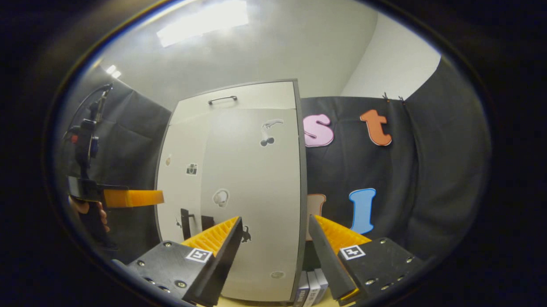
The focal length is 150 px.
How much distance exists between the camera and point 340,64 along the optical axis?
4.437ft

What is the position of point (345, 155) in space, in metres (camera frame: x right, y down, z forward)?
(0.341, 0.009, 0.610)

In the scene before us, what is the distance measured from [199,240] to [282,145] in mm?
269

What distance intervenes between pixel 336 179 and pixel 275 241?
0.446 m

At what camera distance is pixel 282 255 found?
0.763 feet

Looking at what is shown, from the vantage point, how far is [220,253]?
6.9 centimetres

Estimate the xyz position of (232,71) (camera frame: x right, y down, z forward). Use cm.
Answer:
(-52.5, -119.9, 148.3)

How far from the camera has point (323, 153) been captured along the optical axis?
64.6 centimetres

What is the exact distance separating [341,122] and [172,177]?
787 mm

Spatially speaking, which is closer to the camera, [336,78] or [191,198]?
[191,198]

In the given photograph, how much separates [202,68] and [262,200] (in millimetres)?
1873

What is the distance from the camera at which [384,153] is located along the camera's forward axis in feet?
1.797

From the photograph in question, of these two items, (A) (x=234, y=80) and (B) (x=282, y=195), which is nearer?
(B) (x=282, y=195)

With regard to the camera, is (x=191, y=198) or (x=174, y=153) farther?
(x=174, y=153)

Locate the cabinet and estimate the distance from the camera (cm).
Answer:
(237, 195), 29.7 cm

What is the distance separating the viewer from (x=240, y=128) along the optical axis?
1.170 feet

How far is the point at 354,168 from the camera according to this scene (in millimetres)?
578

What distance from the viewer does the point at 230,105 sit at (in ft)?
1.310
